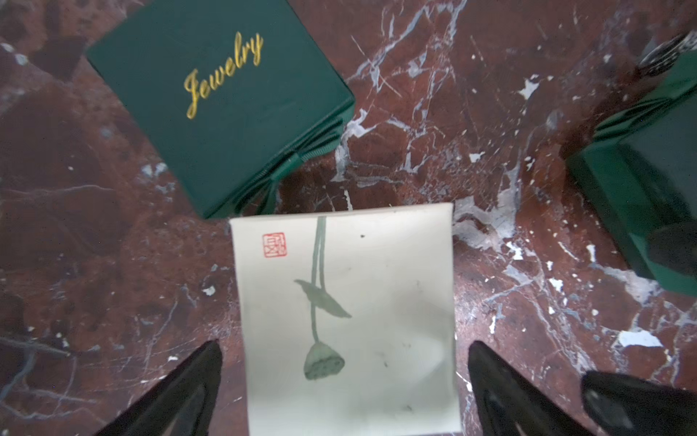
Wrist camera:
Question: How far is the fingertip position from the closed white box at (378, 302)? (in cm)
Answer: 2

